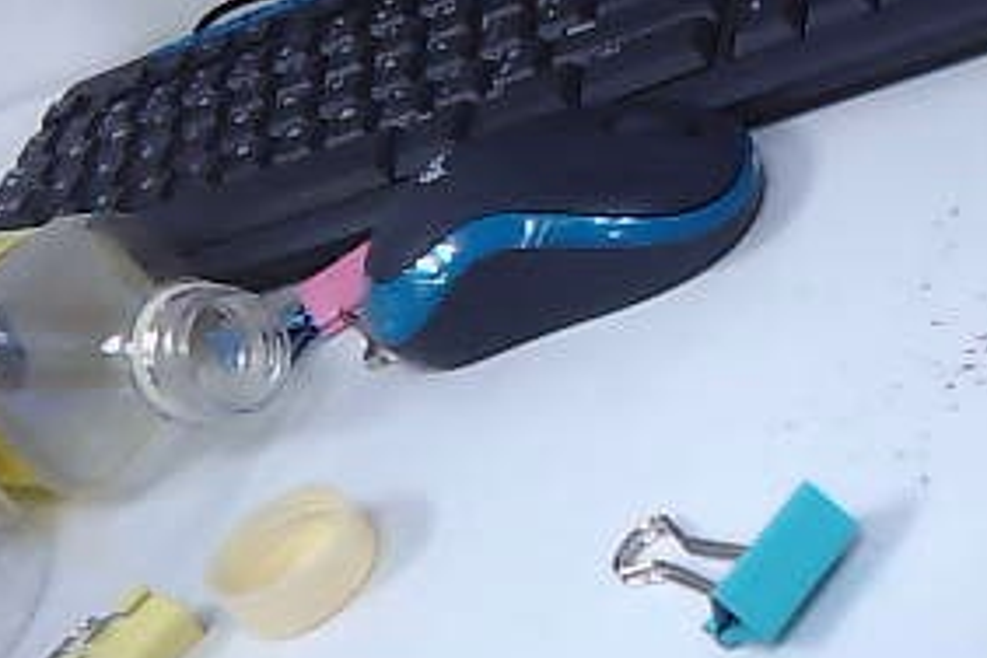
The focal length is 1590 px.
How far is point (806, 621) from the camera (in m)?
0.250
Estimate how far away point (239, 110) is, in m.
0.492
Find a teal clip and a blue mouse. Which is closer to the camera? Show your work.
Teal clip: pixel (757, 600), depth: about 24.3 cm
Blue mouse: pixel (561, 218), depth: about 34.0 cm
Depths: 24.3 < 34.0
Answer: teal clip
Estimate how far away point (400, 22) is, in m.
0.481
